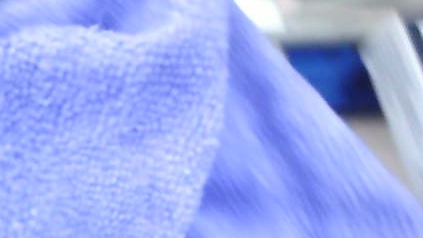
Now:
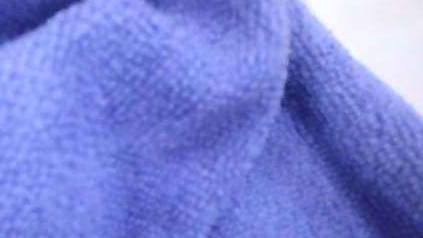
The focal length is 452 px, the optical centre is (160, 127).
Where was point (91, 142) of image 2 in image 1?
moved
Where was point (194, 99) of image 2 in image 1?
moved
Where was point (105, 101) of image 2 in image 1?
moved
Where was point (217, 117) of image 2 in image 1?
moved
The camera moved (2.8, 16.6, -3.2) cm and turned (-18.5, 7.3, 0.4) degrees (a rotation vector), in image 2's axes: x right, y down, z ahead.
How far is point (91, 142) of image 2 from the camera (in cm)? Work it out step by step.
In image 1: it moved, so can't triangulate
Depth ≈ 8.6 cm
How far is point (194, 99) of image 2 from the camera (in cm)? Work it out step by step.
In image 1: it moved, so can't triangulate
Depth ≈ 8.7 cm
